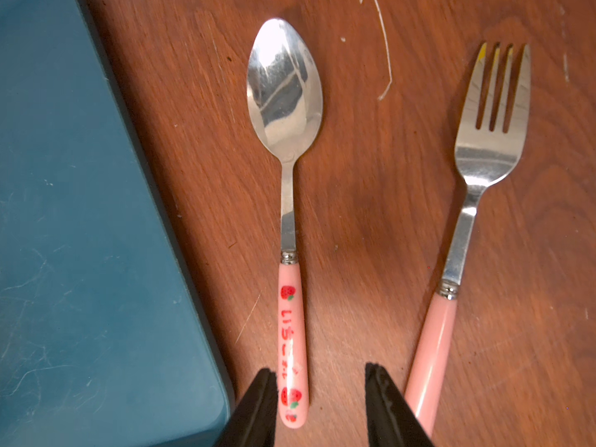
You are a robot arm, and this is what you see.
(1) Approach-axis distance from fingertips to the spoon at 283,80, please. Round it. Spell it out.
Solution: seven centimetres
(2) In the gripper's frame of reference, is the spoon at 283,80 up or down from the jaws' axis, and how much? Round it. Spell it out.
Solution: nine centimetres up
(3) The blue tray at 82,359 — how far ahead of the fingertips along the approach axis? Round it. Spell it out.
Solution: five centimetres
(4) For the next grasp on the blue tray at 82,359, shift left or shift right?
Solution: left
(5) Is the spoon at 283,80 left or right of the gripper, and by how much? Round it. Spell it out.
Solution: two centimetres to the left
